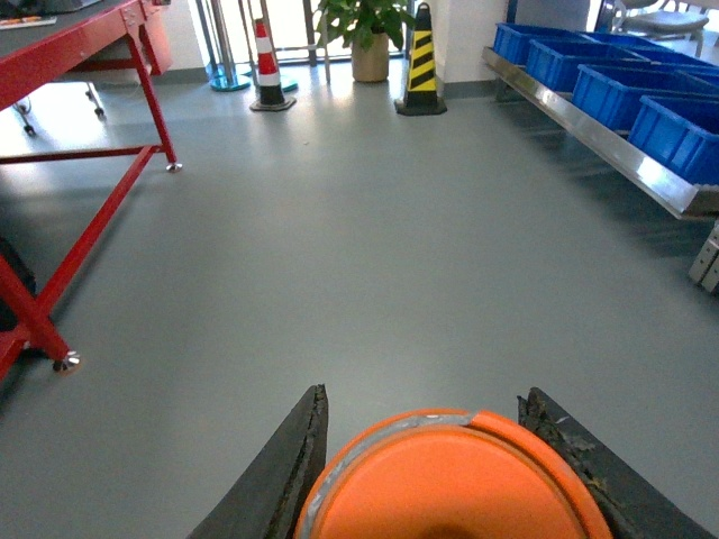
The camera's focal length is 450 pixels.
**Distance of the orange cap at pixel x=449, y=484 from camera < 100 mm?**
Yep.

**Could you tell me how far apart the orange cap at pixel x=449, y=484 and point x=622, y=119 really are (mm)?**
About 2138 mm.

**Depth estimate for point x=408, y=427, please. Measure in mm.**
About 74 mm.

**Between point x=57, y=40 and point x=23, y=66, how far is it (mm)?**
About 252 mm.

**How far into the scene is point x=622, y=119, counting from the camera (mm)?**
About 1812 mm.

